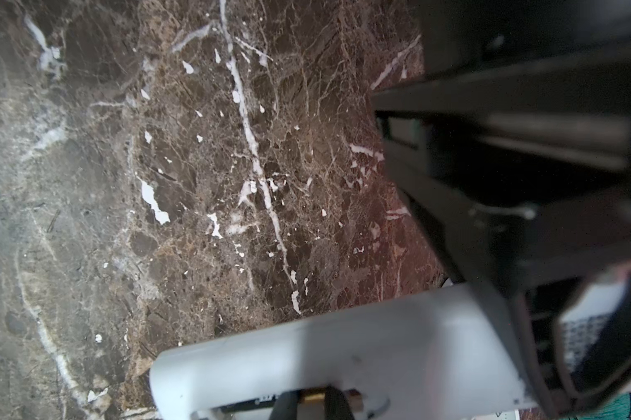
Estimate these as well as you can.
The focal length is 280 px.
Prompt: Knock the battery at pixel [258, 403] into the remote control at pixel [388, 347]: which way does the remote control at pixel [388, 347] go on camera, left or right?
Response: right

Prompt: If a card slides sideways across the lens and the remote control at pixel [388, 347] is still visible after the battery at pixel [258, 403] is hidden, which side did the card come from, right or left?
Response: left

